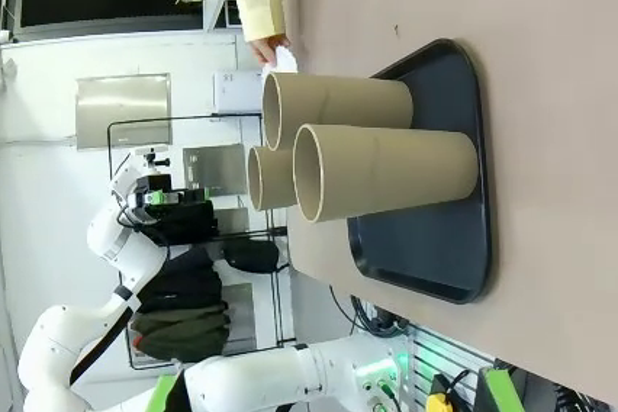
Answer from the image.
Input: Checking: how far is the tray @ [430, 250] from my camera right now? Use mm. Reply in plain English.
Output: The z-distance from the camera to the tray @ [430, 250] is 580 millimeters.
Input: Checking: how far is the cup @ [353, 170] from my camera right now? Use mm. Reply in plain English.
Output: The z-distance from the camera to the cup @ [353, 170] is 426 millimeters.
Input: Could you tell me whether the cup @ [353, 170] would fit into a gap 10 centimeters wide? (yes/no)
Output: Yes.
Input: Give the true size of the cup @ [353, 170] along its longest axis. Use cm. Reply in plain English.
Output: Lengthwise, the cup @ [353, 170] comes in at around 17.4 centimeters.
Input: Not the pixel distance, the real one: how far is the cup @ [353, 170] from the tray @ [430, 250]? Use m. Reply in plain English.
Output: In the real scene, the cup @ [353, 170] and the tray @ [430, 250] are separated by 0.194 meters, point to point.
